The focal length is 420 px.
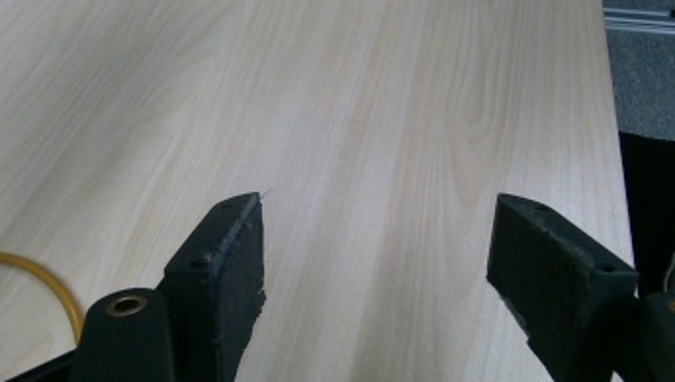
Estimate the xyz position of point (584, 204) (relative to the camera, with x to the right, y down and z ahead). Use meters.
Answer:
(0.112, 0.006, 0.192)

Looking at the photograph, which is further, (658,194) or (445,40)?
(658,194)

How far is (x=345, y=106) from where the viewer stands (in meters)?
0.237

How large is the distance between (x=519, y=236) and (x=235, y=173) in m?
0.159

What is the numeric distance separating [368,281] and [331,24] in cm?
17.6

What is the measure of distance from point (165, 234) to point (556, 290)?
0.175m

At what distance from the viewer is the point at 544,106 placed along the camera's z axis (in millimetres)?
225

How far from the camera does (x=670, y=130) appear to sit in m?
1.015

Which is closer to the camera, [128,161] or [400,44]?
[128,161]

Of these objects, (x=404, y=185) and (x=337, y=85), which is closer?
(x=404, y=185)

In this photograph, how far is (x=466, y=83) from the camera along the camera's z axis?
0.784 ft

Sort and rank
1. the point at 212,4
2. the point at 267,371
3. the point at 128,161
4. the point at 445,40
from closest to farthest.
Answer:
the point at 267,371 → the point at 128,161 → the point at 445,40 → the point at 212,4

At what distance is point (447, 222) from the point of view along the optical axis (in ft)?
0.634

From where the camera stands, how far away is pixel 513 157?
0.209 m

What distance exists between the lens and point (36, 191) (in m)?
0.223

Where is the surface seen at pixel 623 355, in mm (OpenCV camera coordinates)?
(47, 27, 69)

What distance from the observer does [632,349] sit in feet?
0.221

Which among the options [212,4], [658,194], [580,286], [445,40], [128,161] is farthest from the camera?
[658,194]

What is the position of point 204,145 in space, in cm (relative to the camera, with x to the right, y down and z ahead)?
(-7.2, -2.4, 23.0)

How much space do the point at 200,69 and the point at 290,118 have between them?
7.4cm

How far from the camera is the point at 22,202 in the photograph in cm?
22.0

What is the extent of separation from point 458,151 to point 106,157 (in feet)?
0.618
